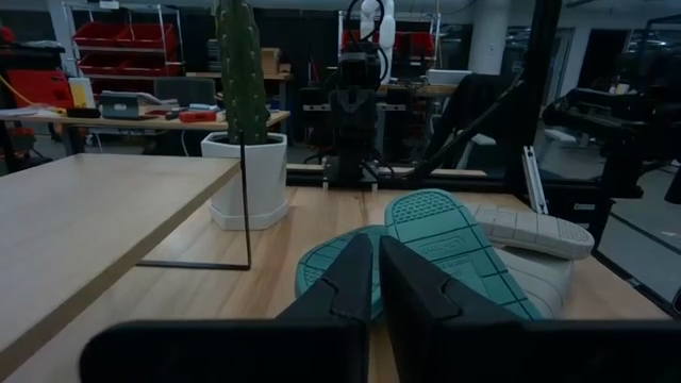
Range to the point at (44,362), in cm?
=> 29.9
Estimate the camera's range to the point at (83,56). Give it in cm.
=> 472.6
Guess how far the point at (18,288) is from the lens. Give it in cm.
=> 16.3
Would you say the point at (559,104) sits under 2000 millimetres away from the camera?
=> Yes.
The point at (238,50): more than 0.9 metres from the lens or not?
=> No.
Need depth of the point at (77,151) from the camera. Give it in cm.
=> 262.6
